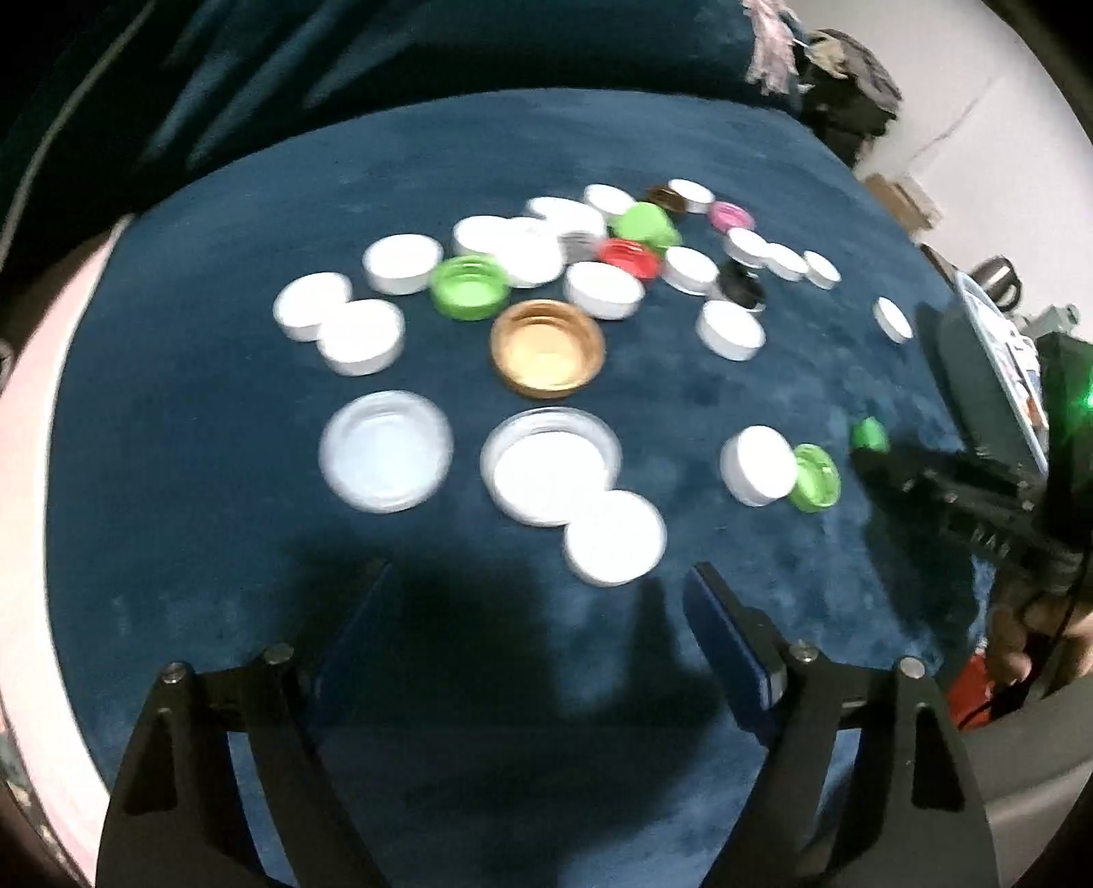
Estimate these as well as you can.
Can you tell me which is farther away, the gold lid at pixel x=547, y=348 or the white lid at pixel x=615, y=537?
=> gold lid
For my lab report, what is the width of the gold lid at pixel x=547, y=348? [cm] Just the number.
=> 4.4
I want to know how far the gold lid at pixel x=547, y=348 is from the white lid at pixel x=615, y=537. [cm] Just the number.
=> 7.6
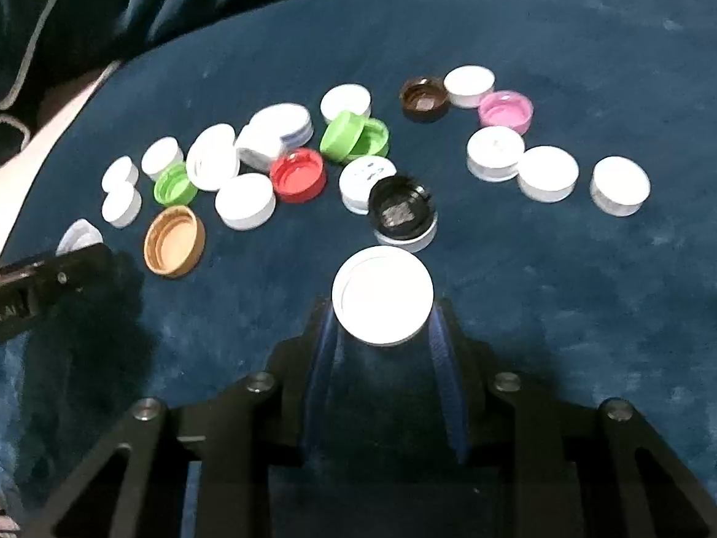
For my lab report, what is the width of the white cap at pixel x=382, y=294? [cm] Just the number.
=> 3.1
